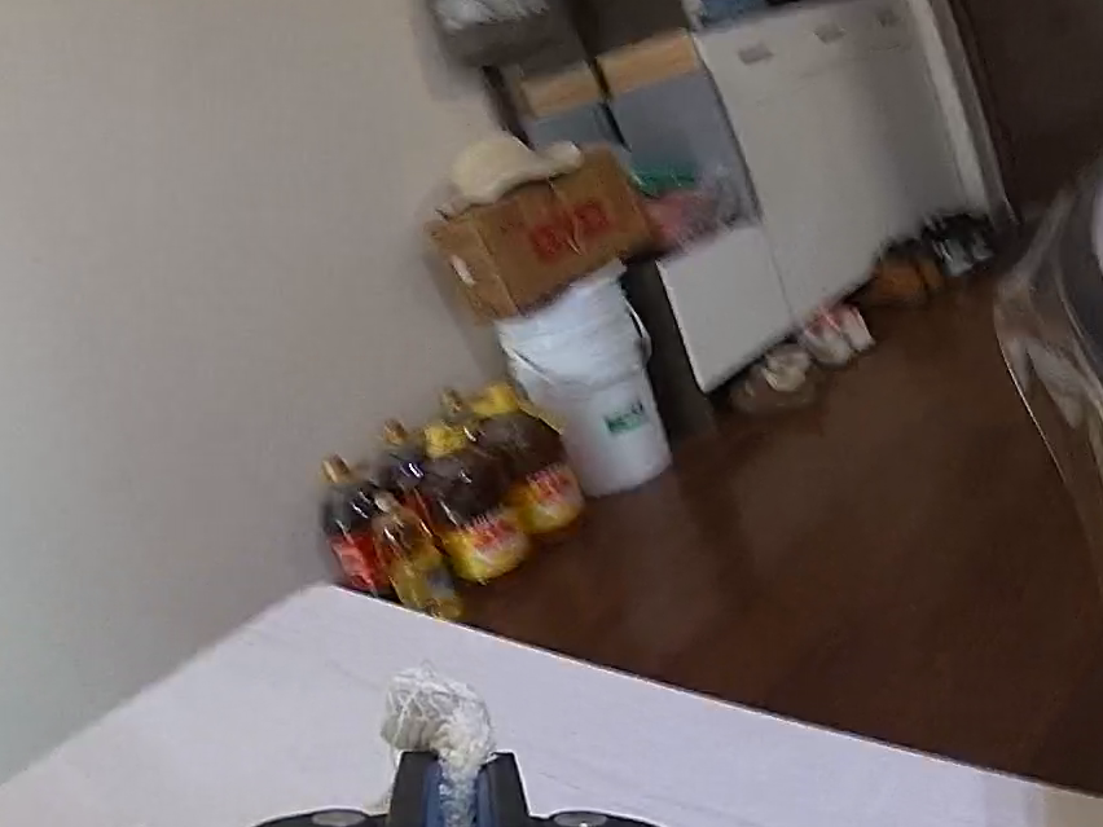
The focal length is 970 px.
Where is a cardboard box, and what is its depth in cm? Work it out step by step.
Position in the image: (521, 250)
Opposite edges: (520, 187), (565, 285)
Span in pixels = √((565 - 520)² + (285 - 187)²) = 108 px
Actual span ≈ 22.5 cm
Distance from the camera = focal length × actual span / span in pixels = 970 × 22.5 / 108 = 202.1 cm
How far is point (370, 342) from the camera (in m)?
2.040
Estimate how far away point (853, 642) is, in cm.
134.1
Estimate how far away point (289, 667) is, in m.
0.496
